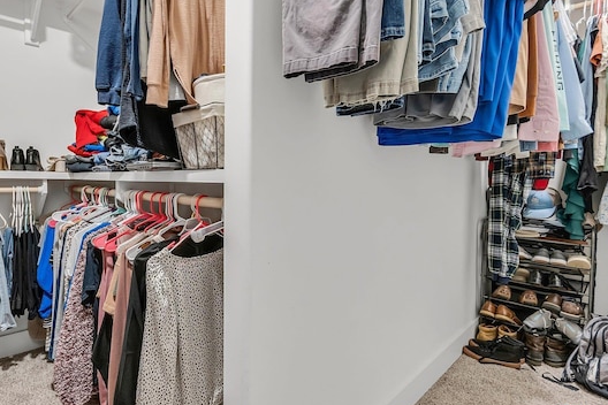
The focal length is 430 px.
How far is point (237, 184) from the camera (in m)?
1.07
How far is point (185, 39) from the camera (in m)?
1.21
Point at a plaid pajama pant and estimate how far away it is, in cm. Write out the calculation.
Location: (506, 212)
Edge pixels: (500, 275), (510, 157)
Span in pixels = √((510 - 500)² + (275 - 157)²) = 118 px
Real span ≈ 57.4 cm
Distance from the camera = focal length × real span / span in pixels = 430 × 57.4 / 118 = 209.2 cm
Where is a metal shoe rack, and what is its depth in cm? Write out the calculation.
Location: (568, 275)
Edge pixels: (483, 289), (595, 267)
Span in pixels = √((595 - 483)² + (289 - 267)²) = 114 px
Real span ≈ 57.1 cm
Distance from the camera = focal length × real span / span in pixels = 430 × 57.1 / 114 = 215.4 cm
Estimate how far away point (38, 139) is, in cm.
211.8
